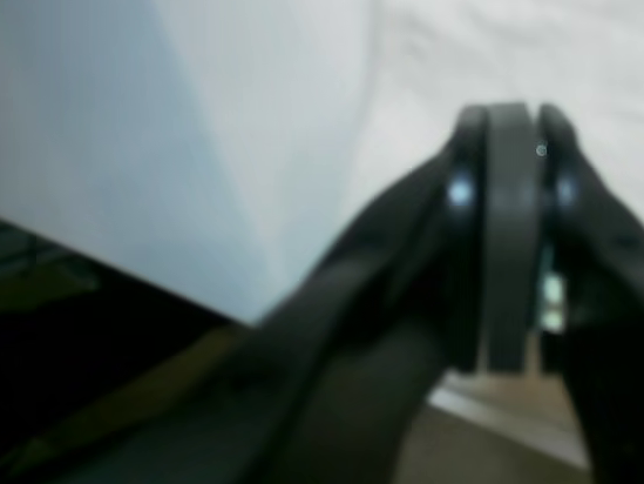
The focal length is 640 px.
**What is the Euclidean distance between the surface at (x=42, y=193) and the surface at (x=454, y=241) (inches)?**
Looks like 9.0 inches.

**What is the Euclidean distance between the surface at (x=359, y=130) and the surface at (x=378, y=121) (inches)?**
Looks like 0.3 inches.

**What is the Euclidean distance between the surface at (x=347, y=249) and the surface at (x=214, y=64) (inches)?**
Looks like 5.9 inches.

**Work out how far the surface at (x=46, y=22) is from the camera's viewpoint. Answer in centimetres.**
Approximately 26.0 centimetres.

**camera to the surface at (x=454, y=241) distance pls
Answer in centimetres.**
Roughly 9.6 centimetres from the viewpoint.

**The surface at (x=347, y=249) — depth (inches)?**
It's about 3.5 inches away.

